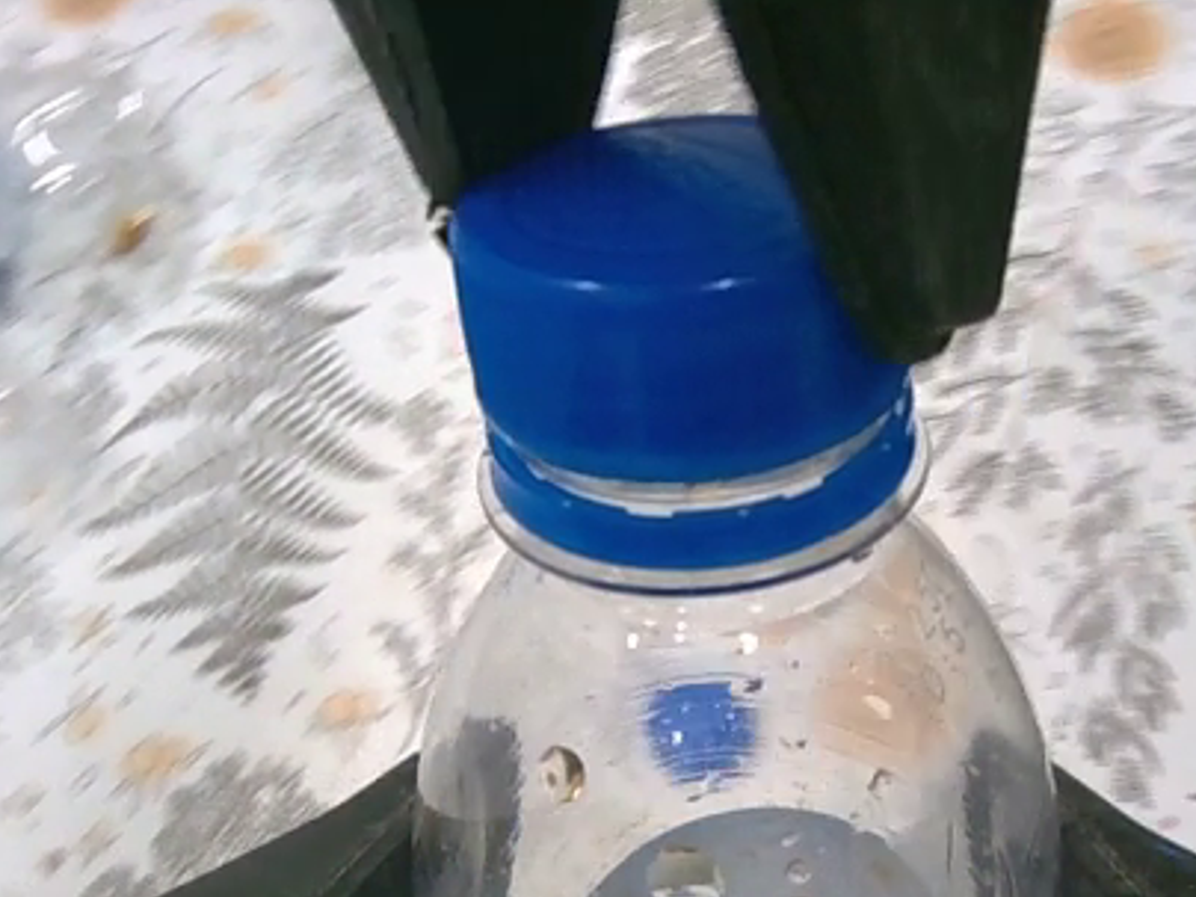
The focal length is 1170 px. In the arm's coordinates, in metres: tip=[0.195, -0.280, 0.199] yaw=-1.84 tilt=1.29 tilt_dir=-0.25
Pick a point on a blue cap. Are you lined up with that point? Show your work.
Blue cap: at (670, 291)
Where the gripper would land if lowered vertically: (744, 752)
Offset right in the image ~ 0.003 m
Offset up in the image ~ -0.001 m
Image right, in the arm's axes = (cos(yaw), sin(yaw)) = (cos(-1.84), sin(-1.84)) = (-0.266, -0.964)
Image up, in the arm's axes = (-sin(yaw), cos(yaw)) = (0.964, -0.266)
Move = offset right * image right + offset up * image up = 0.003 * (-0.266, -0.964) + (-0.001) * (0.964, -0.266) = (-0.002, -0.003) m
Target = tip + move = (0.195, -0.280) + (-0.002, -0.003) = (0.193, -0.283) m
Length of the move = sqrt((-0.002)**2 + (-0.003)**2) = 0.004 m
Lined up (within 0.02 m)? 0.004 < 0.02, so yes
